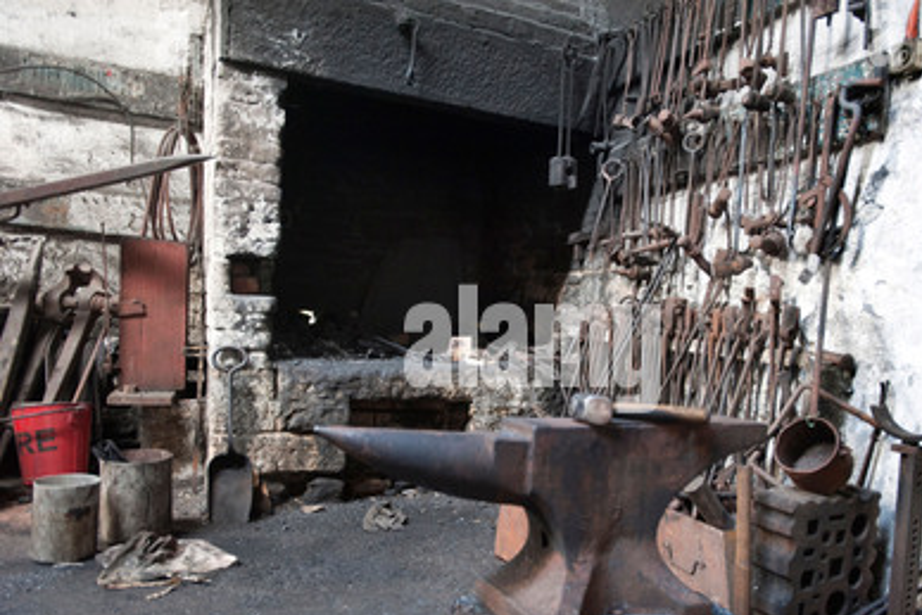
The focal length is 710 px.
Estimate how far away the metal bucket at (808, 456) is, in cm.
262.7
